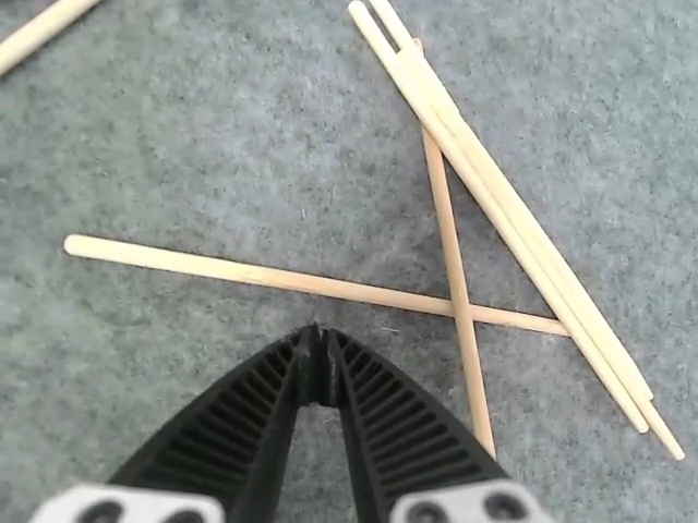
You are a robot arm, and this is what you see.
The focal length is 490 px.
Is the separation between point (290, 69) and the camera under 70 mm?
no
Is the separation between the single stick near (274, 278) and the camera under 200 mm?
yes
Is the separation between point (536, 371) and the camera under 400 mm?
yes
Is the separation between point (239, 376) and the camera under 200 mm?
yes
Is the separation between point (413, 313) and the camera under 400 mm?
yes
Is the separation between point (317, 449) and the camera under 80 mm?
no
